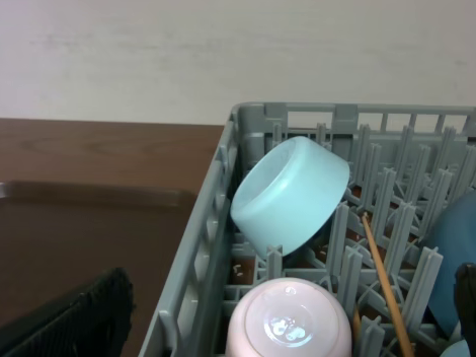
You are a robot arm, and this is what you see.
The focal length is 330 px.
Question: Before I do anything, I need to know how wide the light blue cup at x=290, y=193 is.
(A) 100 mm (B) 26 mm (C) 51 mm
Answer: A

